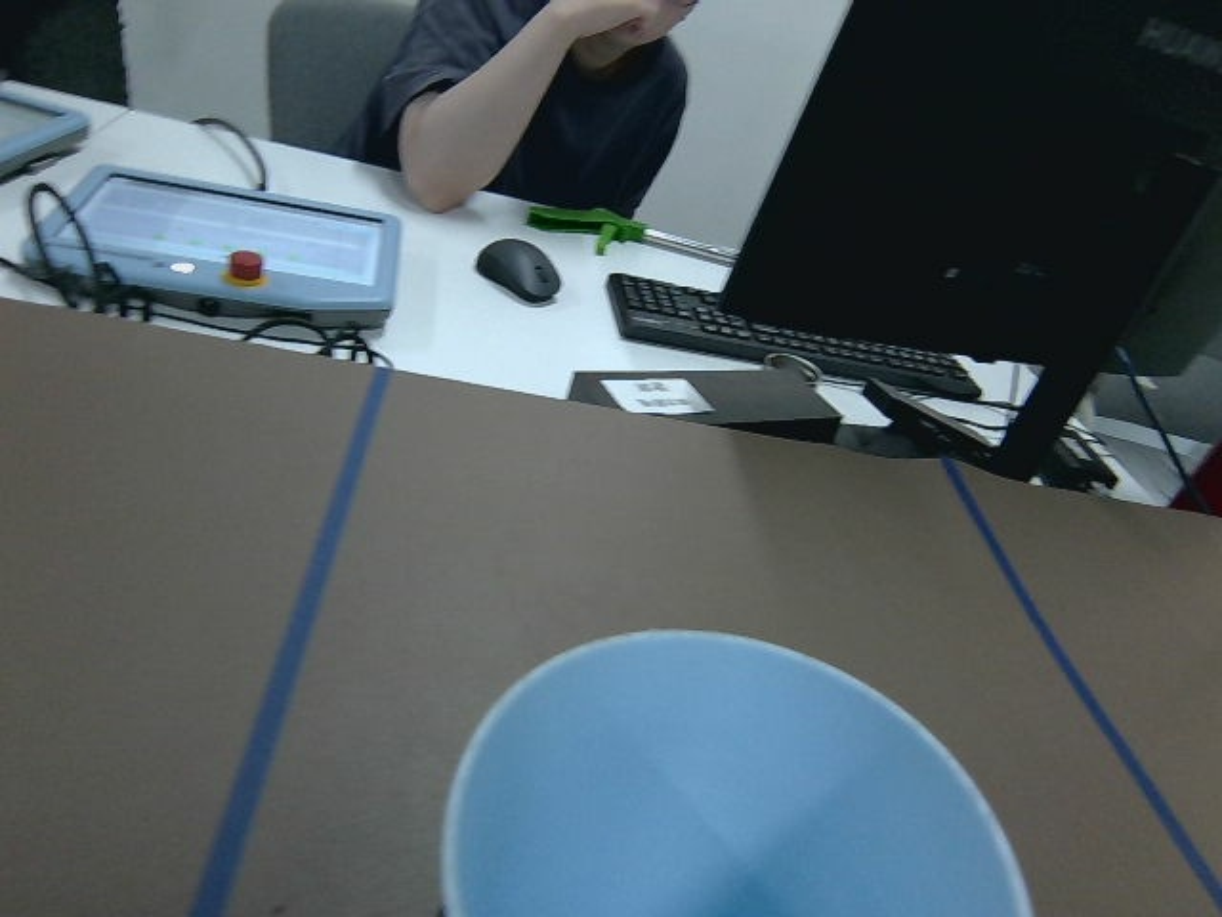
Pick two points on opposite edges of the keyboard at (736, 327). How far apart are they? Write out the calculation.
Real size ~ 39.8 cm
Opposite edges: (611, 303), (968, 374)
Apparent size = sqrt((968 - 611)**2 + (374 - 303)**2) = 364 px
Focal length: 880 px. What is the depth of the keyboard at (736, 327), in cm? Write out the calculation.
Distance from the camera = focal length * real size / apparent size = 880 * 39.8 / 364 = 96.2 cm
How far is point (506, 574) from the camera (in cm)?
42.4
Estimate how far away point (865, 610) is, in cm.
47.5
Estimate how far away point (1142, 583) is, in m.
0.579
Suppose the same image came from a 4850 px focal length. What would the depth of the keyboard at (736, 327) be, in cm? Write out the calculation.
Distance from the camera = focal length * real size / apparent size = 4850 * 39.8 / 364 = 530.3 cm
